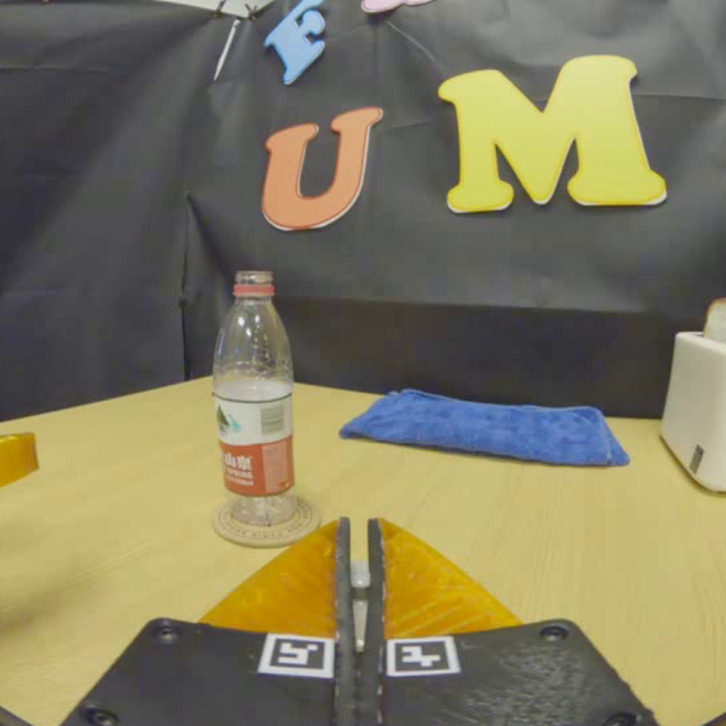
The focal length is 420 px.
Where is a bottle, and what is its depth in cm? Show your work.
Position in the image: (253, 349)
Endpoints: (215, 401), (292, 397)
Apparent span = sqrt((292 - 215)**2 + (401 - 397)**2) = 77 px
Real span ~ 6.0 cm
Depth = focal length * real span / apparent span = 420 * 6.0 / 77 = 32.7 cm
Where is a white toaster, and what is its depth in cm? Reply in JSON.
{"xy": [717, 369], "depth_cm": 31.1}
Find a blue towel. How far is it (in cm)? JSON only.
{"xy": [553, 435], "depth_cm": 48.5}
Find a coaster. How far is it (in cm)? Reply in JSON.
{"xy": [247, 534], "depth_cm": 29.2}
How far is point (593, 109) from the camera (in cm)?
49.1
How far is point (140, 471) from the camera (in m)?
0.401
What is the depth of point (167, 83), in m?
0.935
